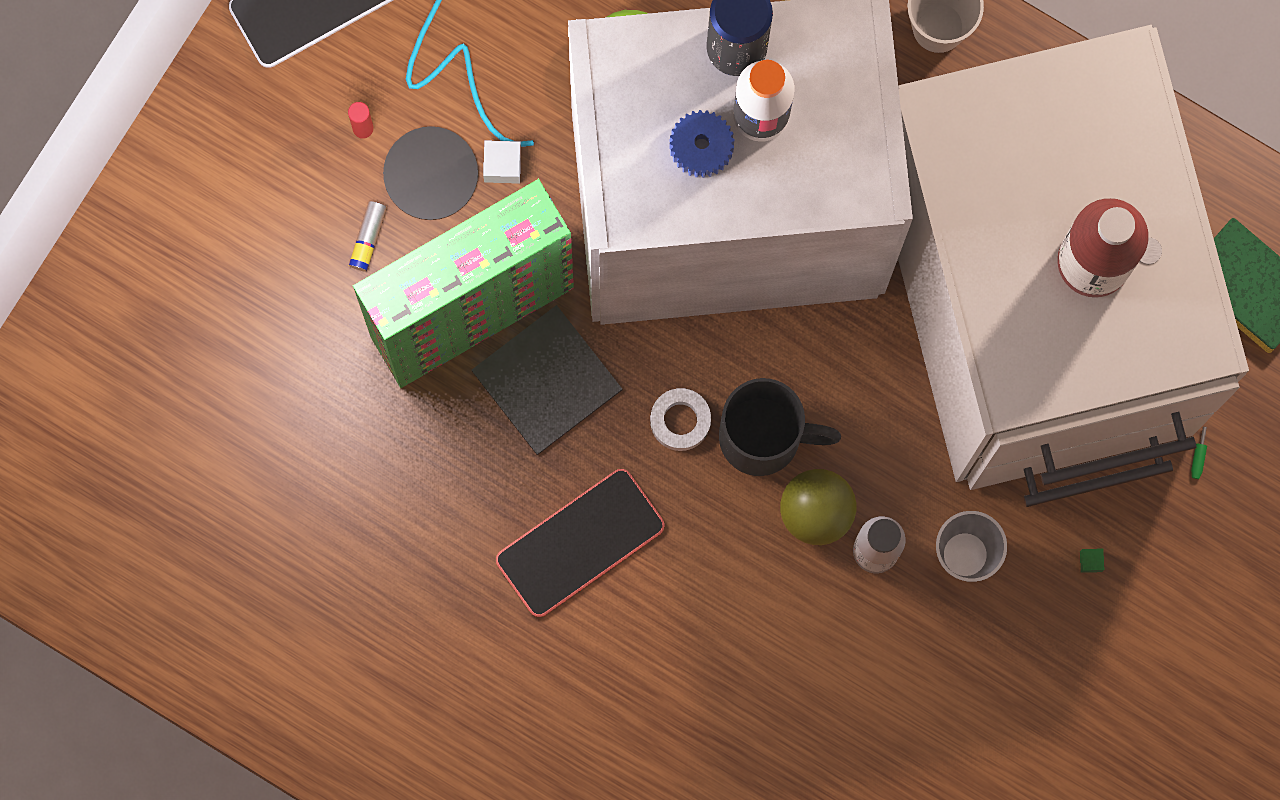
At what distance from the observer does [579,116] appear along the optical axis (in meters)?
3.75

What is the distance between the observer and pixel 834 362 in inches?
161.79

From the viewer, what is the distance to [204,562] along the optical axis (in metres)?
4.08

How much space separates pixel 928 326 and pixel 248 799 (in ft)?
3.61

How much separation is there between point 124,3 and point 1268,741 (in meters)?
1.59

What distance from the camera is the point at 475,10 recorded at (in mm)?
4157

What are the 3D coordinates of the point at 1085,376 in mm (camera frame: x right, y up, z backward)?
(390, 21, -3776)

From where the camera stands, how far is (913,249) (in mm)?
3975

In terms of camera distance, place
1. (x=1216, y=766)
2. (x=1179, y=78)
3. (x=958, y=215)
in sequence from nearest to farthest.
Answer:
(x=958, y=215) → (x=1216, y=766) → (x=1179, y=78)

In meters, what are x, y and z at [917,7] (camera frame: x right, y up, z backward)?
(0.266, 0.376, -4.129)

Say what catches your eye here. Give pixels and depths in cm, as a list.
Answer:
- mug (767,427): 409.6 cm
- gear (695,155): 372.4 cm

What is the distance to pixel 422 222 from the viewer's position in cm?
412.6

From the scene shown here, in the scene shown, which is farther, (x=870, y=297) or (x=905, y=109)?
(x=870, y=297)

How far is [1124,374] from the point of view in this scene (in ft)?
12.39

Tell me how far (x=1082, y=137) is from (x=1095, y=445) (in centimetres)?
31.7

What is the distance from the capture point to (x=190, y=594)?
4.07 m

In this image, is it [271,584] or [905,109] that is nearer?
[905,109]

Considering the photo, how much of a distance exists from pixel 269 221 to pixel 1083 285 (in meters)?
0.83
